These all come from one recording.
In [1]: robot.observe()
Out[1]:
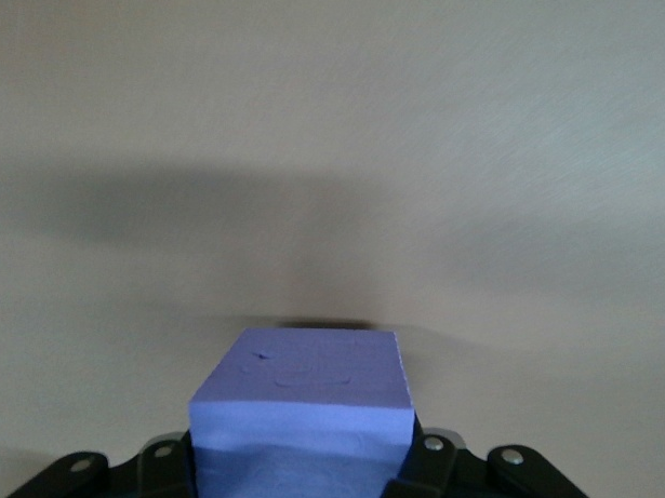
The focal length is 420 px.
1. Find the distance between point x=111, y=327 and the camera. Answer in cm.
18.8 cm
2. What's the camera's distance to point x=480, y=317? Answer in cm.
17.5 cm
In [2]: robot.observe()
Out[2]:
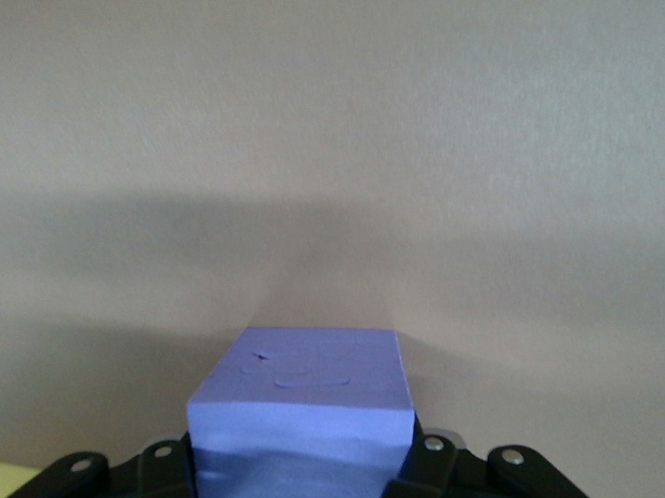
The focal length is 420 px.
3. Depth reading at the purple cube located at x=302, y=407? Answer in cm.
10.2 cm
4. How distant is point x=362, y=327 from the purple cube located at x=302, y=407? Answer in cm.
6.4 cm
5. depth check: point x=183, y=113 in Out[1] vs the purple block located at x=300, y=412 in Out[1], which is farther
point x=183, y=113 in Out[1]
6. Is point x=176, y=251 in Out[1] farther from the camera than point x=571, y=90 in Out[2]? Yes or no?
yes
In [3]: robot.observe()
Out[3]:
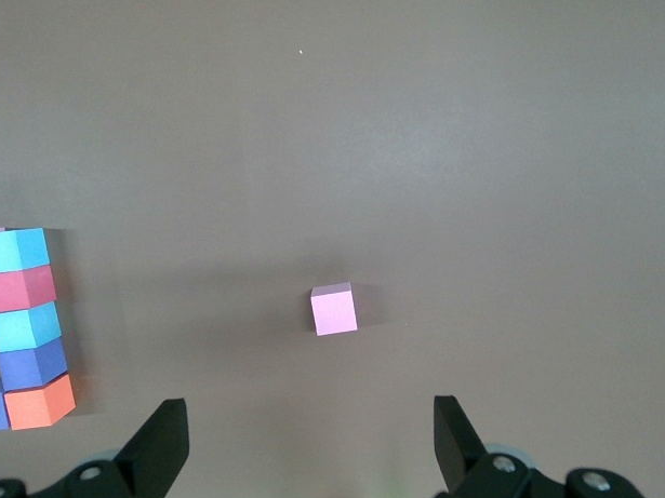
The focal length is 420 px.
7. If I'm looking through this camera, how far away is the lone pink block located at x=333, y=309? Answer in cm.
61.0 cm
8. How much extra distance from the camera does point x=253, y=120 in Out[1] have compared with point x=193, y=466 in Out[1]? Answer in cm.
5.4 cm
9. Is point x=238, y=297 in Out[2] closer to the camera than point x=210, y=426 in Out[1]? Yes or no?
no
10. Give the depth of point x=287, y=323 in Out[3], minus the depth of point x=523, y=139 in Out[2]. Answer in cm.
53.1 cm
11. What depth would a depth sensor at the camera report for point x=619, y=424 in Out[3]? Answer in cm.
67.9 cm
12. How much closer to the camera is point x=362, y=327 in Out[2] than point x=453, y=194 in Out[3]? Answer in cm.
48.0 cm
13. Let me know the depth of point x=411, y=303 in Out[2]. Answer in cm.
16.0 cm
